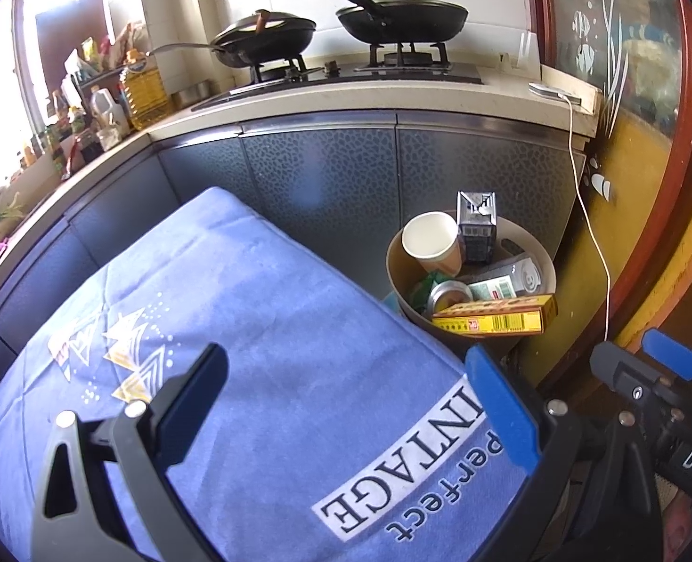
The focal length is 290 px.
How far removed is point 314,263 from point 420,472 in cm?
21.1

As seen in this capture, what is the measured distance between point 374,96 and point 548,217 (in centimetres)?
41.1

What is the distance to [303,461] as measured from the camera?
178mm

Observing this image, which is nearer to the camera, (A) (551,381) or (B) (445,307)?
(B) (445,307)

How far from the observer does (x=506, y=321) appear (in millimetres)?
225

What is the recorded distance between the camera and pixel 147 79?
0.691 metres

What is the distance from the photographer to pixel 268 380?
219mm

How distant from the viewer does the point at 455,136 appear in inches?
17.53

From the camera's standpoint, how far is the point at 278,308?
0.254 meters

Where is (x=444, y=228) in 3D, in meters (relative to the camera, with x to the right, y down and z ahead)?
(0.126, -0.066, 0.353)

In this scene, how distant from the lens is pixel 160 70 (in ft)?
2.555

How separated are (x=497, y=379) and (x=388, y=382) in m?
0.128

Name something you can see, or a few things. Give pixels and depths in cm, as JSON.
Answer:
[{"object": "green wrapper", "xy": [424, 287], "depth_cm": 36.3}, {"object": "round tan trash bin", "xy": [548, 273], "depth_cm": 29.4}, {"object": "paper cup", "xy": [431, 239], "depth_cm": 35.6}, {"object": "grey carton", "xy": [475, 223], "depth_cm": 28.9}, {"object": "yellow box", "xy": [496, 319], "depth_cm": 23.3}, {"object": "blue cloth", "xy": [256, 329], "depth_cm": 24.3}]

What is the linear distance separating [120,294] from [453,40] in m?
1.070

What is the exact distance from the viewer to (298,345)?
232 millimetres

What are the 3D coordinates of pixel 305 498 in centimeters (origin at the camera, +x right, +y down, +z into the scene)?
(-2.8, 15.2, 15.9)

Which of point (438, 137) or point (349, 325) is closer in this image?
point (349, 325)

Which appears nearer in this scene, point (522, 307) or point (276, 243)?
point (522, 307)
